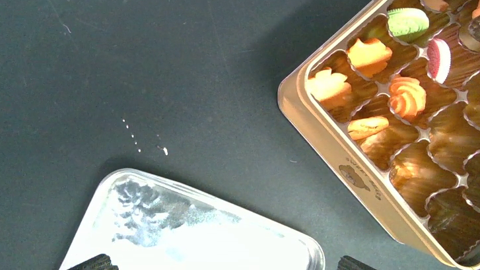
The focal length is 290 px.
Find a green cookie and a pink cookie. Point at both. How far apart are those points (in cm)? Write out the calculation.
Green cookie: at (408, 19), depth: about 22.1 cm
Pink cookie: at (439, 55), depth: about 21.8 cm
Gap in the image plane: about 3.6 cm
Depth gap = 22.1 - 21.8 = 0.3 cm
Distance = sqrt(gap in the image plane^2 + depth gap^2) = sqrt(3.6^2 + 0.3^2) = 3.6 cm
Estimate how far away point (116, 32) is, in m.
0.233
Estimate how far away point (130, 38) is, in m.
0.234
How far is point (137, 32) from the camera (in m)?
0.235
